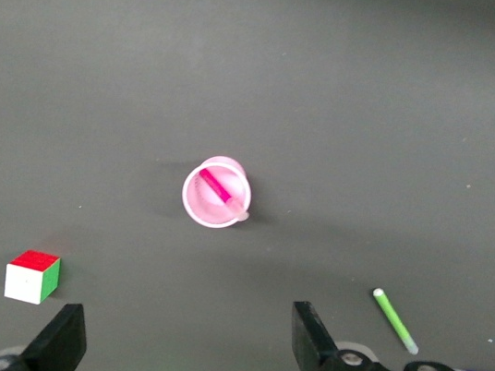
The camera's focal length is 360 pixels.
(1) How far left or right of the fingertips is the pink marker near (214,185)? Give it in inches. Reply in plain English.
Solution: The left/right gap between the gripper fingers and the pink marker near (214,185) measures 0.5 in right.
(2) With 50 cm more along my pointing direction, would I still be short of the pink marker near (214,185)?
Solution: No.
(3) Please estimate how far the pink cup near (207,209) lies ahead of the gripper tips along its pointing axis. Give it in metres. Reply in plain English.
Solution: The approach depth from the fingertips to the pink cup near (207,209) is about 0.366 m.
